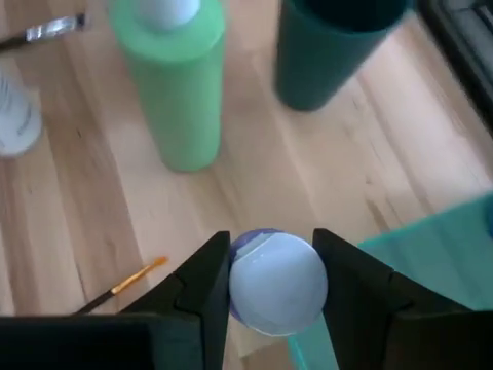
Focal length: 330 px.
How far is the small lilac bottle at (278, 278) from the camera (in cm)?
8.8
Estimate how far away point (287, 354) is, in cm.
22.8
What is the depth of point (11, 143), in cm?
23.8
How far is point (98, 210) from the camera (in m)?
0.245
